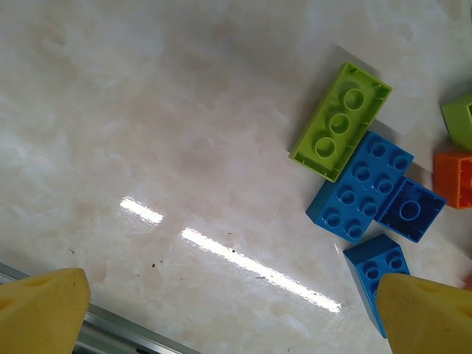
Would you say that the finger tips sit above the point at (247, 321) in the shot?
yes

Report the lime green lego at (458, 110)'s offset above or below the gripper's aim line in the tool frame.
up by 34 millimetres

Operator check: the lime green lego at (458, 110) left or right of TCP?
right

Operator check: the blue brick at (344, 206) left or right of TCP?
right

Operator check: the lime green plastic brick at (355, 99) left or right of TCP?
right

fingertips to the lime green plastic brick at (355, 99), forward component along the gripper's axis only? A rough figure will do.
104 millimetres

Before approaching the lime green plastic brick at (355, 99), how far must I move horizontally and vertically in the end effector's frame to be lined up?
right by 71 millimetres and up by 40 millimetres

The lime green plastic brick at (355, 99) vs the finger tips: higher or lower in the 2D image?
higher

